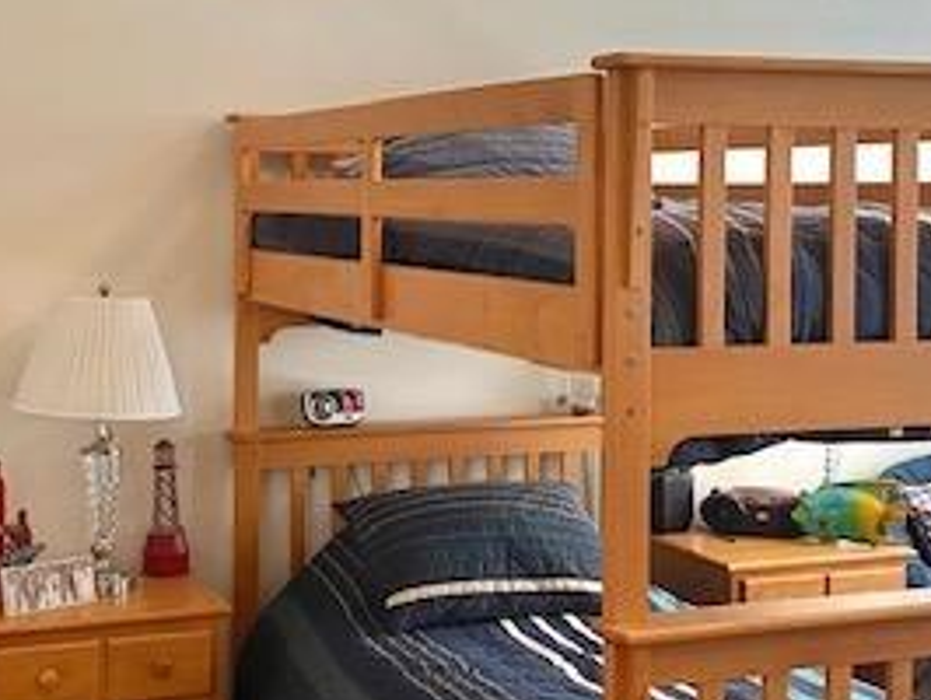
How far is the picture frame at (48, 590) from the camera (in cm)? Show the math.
Endpoints: (0, 592), (96, 575)
Actual size ≈ 20.7 cm
Size in the image = sqrt((96 - 0)^2 + (592 - 575)^2) = 97 px
Focal length ≈ 1750 px
Depth = focal length * actual size / size in the image = 1750 * 20.7 / 97 = 373.5 cm
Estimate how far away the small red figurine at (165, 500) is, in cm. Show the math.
Endpoints: (165, 438), (165, 578)
Actual size ≈ 31.6 cm
Size in the image = 578 - 438 = 140 px
Depth = focal length * actual size / size in the image = 1750 * 31.6 / 140 = 395.0 cm
